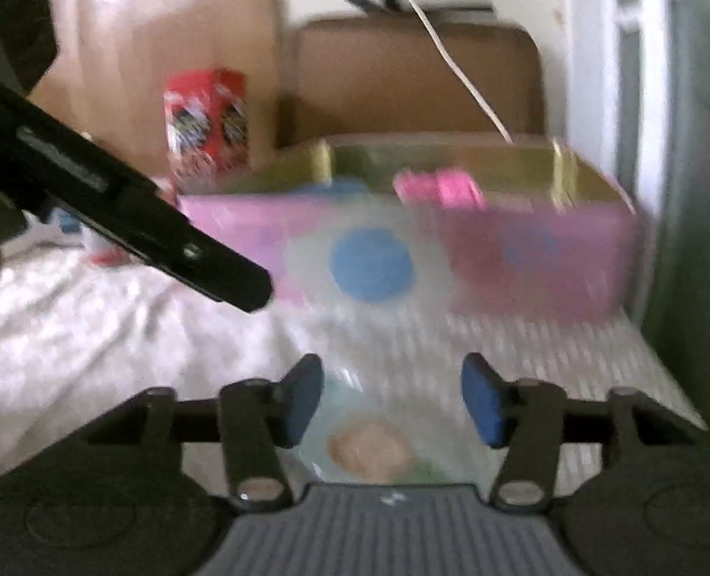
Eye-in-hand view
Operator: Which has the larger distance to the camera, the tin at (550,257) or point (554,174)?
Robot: Point (554,174)
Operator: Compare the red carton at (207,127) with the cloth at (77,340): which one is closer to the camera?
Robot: The cloth
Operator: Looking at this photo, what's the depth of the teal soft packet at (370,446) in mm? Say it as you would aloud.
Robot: One hundred seventy-two millimetres
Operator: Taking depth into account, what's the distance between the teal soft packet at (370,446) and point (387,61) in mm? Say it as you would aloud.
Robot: Five hundred five millimetres
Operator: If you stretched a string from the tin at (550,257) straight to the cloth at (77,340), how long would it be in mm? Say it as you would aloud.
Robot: Three hundred five millimetres
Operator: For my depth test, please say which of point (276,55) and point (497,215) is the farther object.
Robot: Point (276,55)
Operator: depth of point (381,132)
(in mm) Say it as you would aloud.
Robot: Five hundred sixty-one millimetres
